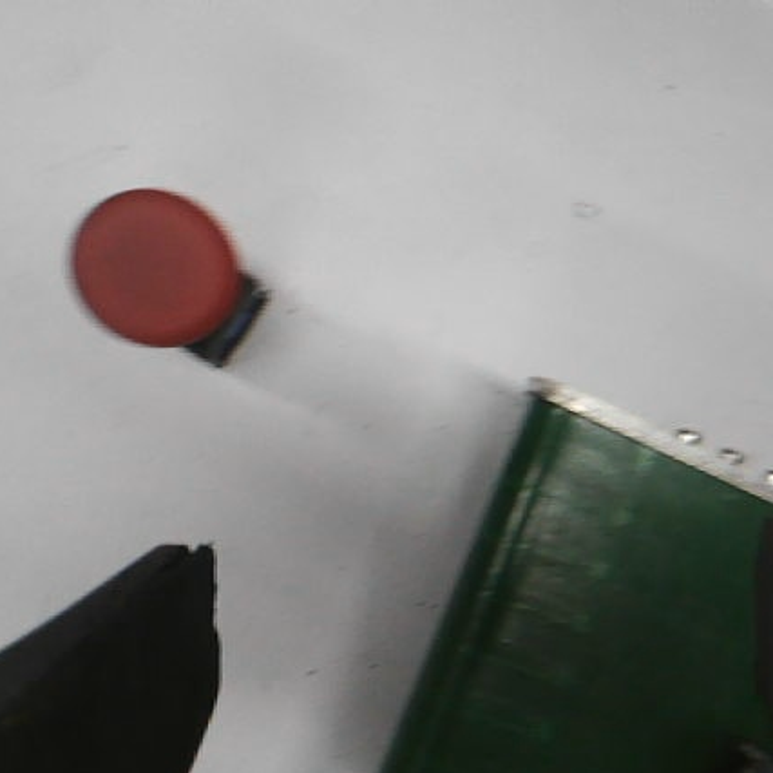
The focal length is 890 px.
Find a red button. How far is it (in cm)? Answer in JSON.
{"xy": [154, 263], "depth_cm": 21.2}
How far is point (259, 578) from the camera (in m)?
0.285
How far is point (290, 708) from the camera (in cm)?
28.5
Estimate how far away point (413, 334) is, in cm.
29.5
